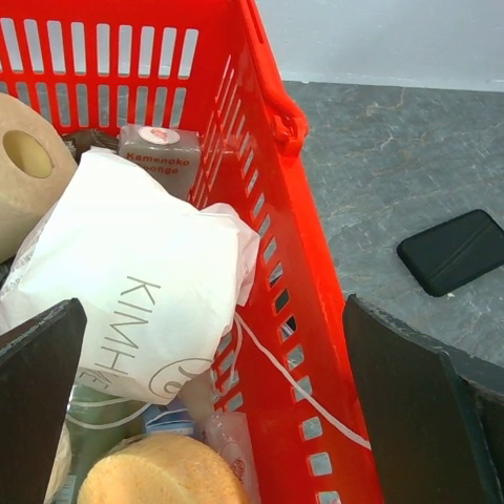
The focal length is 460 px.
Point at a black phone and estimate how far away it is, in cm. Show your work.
Location: (461, 249)
Opposite edges: (443, 223), (473, 280)
Size in the image = sqrt((473 - 443)^2 + (280 - 223)^2) = 64 px
True size ≈ 7.6 cm
Distance from the camera = focal length * true size / size in the image = 460 * 7.6 / 64 = 54.6 cm
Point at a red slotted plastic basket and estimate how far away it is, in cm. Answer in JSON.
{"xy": [148, 62], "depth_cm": 36.3}
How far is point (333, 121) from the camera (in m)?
0.626
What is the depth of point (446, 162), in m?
0.625
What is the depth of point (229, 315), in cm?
23.2
